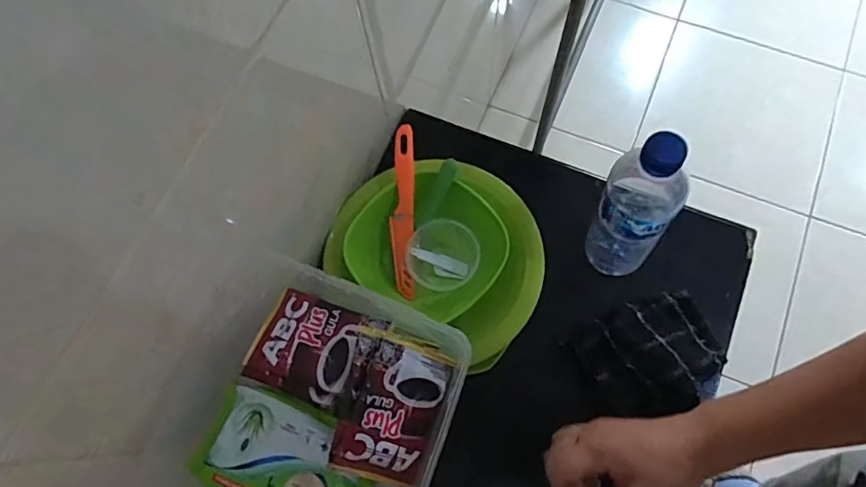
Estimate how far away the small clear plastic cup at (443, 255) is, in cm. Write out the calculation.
Opposite edges: (407, 256), (480, 255)
Real size across the line of sight ~ 7.9 cm
Size in pixels = sqrt((480 - 407)**2 + (256 - 255)**2) = 73 px
Focal length ~ 530 px
Distance = focal length * real size / size in pixels = 530 * 7.9 / 73 = 57.4 cm
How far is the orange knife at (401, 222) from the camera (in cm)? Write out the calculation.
Opposite edges: (402, 123), (402, 297)
Real size across the line of sight ~ 18.4 cm
Size in pixels = 297 - 123 = 174 px
Distance = focal length * real size / size in pixels = 530 * 18.4 / 174 = 56.0 cm
